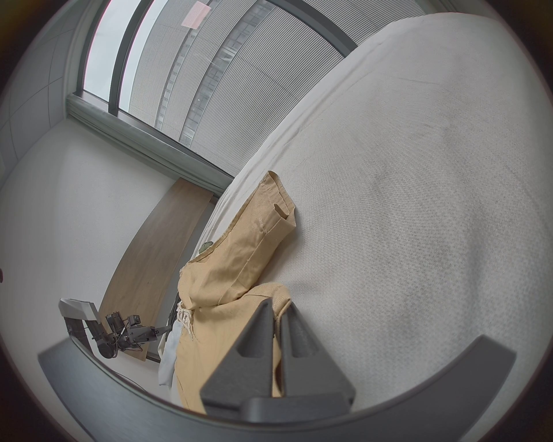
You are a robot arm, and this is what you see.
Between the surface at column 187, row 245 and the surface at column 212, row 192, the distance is 0.61 m.
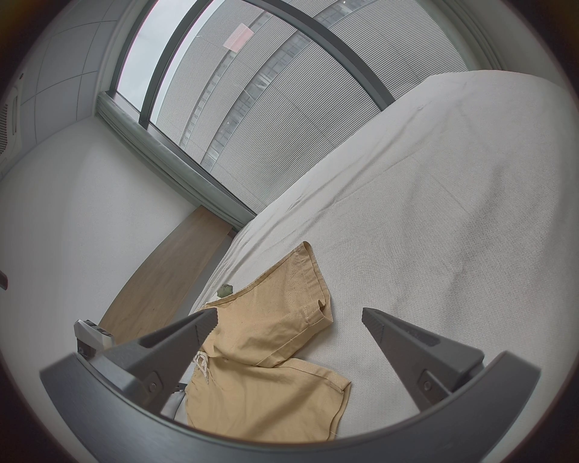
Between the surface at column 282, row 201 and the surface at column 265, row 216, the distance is 0.17 m.
